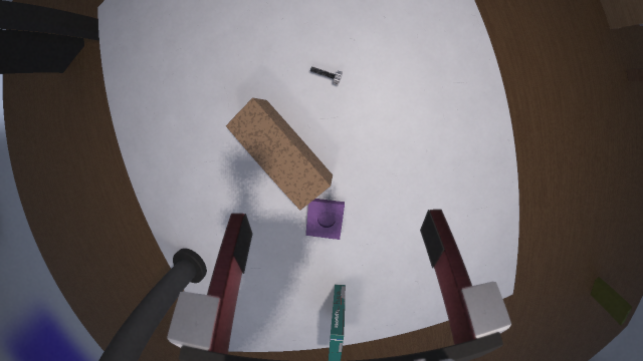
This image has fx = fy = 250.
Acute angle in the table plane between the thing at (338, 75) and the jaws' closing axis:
21 deg
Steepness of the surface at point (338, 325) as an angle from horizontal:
90 deg
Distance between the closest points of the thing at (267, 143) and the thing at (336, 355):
20.3 centimetres
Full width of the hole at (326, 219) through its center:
3.2 centimetres
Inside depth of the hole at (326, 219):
0.6 centimetres
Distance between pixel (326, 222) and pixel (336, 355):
25.3 centimetres
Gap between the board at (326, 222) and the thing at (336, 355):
11.8 centimetres
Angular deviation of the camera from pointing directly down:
16 deg
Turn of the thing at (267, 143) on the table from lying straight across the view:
49 deg
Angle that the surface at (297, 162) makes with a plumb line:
90 deg
